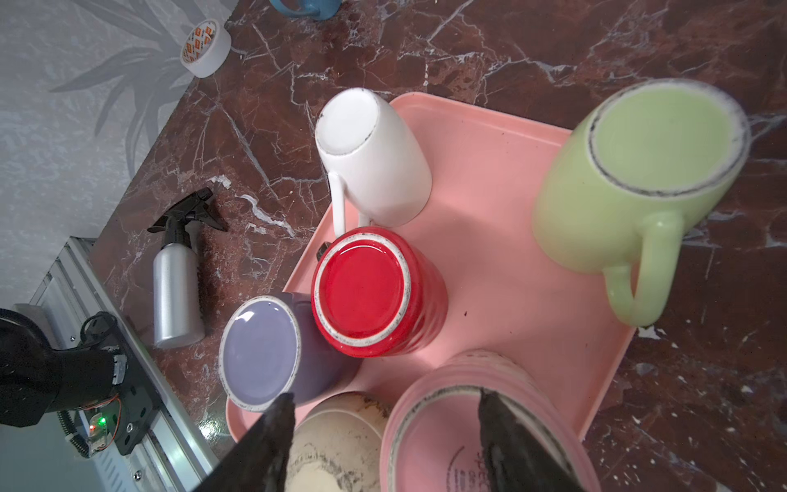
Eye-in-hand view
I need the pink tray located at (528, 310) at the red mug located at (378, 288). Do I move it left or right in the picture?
Left
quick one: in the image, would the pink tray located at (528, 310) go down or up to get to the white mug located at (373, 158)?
Up
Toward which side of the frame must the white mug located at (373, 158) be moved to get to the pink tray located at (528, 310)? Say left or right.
Right
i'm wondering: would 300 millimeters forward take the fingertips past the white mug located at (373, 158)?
Yep
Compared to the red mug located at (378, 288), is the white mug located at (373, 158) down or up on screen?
Up
